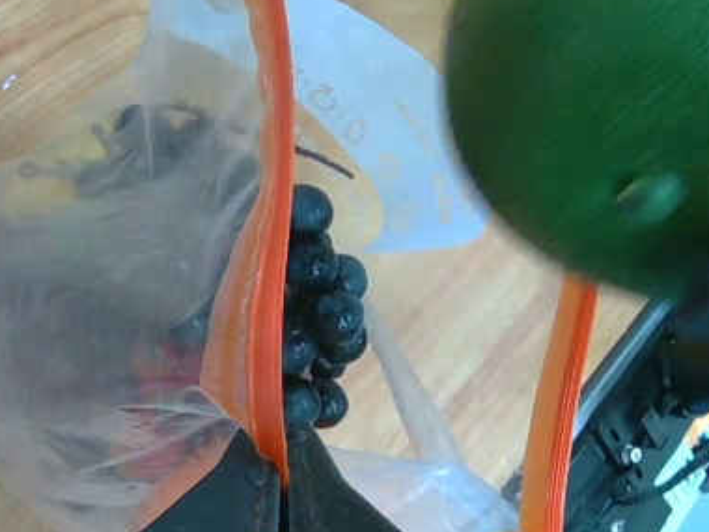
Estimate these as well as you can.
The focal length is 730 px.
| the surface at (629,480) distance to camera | 512 mm. |
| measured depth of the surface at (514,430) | 471 mm. |
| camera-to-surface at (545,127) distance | 119 mm. |
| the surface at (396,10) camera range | 472 mm. |
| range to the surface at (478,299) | 473 mm. |
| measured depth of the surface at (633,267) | 127 mm. |
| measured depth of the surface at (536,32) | 115 mm. |
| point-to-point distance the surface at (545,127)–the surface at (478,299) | 359 mm. |
